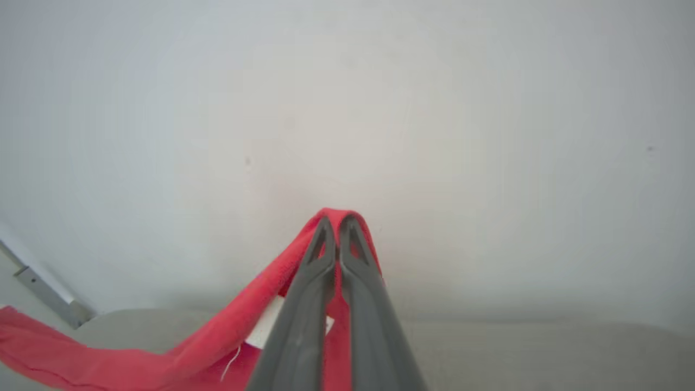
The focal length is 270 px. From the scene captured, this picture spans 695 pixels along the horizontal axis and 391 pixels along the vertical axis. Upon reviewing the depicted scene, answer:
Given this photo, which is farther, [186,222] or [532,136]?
[186,222]

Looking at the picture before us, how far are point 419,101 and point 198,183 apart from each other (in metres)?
0.414

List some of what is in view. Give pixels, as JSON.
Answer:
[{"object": "red cloth", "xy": [218, 336]}, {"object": "metal bracket", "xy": [44, 291]}]

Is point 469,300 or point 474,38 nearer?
point 474,38

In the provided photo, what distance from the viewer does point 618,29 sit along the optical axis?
0.257 meters

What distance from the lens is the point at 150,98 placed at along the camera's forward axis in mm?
428

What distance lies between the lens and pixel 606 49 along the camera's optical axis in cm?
26.7

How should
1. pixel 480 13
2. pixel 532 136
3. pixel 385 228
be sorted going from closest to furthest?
pixel 480 13, pixel 532 136, pixel 385 228

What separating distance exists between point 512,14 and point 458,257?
0.333 meters

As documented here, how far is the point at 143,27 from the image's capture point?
0.369m

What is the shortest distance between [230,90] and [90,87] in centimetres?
28.0

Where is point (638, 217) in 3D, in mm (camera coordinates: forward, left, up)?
(333, -385, -31)

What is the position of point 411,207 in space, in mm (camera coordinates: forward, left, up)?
(410, -101, -21)

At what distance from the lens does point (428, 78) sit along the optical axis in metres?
0.324

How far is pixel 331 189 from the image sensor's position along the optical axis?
431 mm

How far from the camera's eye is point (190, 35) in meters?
0.362

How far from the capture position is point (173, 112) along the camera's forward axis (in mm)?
432

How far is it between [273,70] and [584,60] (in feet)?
1.203
